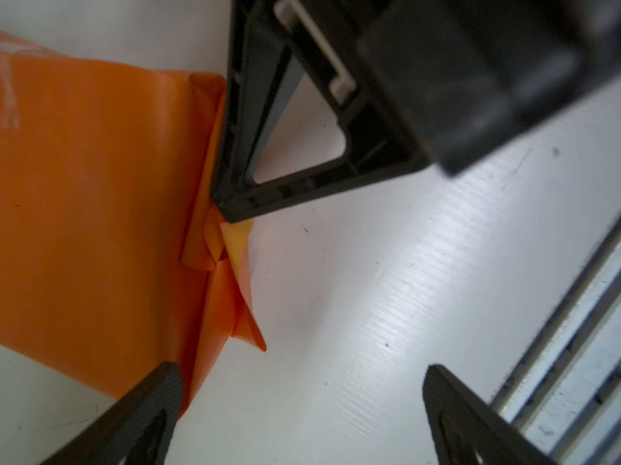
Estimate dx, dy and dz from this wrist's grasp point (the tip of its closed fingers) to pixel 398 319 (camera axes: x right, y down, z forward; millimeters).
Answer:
(64, 6, 86)

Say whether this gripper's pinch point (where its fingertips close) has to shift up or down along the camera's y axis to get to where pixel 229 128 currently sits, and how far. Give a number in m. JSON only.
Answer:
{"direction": "up", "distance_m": 0.085}

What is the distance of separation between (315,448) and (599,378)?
194 mm

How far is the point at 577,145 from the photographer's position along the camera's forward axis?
0.514ft

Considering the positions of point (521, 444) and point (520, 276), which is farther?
point (520, 276)

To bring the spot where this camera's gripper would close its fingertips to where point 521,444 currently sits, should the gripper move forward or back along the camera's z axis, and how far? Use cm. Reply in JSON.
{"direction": "back", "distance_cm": 3.2}

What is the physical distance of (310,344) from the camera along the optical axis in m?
0.189

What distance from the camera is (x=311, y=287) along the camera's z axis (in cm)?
18.4

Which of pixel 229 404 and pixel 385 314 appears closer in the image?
pixel 385 314

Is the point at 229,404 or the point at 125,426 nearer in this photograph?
the point at 125,426

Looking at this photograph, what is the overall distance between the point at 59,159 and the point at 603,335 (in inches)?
12.29

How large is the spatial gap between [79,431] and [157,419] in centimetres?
24.2

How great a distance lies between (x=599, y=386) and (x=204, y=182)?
10.29 inches

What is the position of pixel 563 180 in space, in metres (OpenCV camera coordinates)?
(0.152, -0.029, 0.160)

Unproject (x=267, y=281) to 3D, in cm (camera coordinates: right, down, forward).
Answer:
(-3.2, 3.4, 18.8)

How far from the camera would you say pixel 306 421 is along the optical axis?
19.7 centimetres

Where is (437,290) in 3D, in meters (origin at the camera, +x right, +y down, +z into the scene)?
(0.085, 0.036, 0.175)

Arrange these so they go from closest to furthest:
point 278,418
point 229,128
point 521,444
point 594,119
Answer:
point 521,444 < point 229,128 < point 594,119 < point 278,418

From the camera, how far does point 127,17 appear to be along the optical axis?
17.7 centimetres

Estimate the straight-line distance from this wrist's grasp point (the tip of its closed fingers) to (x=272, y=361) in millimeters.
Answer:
111

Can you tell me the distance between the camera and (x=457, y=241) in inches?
6.70

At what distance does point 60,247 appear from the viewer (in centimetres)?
11.7

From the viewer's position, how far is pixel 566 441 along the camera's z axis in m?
0.176

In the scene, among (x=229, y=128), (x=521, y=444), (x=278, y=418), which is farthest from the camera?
(x=278, y=418)

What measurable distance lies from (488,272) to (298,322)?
13.1 centimetres

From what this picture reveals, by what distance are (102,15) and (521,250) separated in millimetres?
321

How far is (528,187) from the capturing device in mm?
162
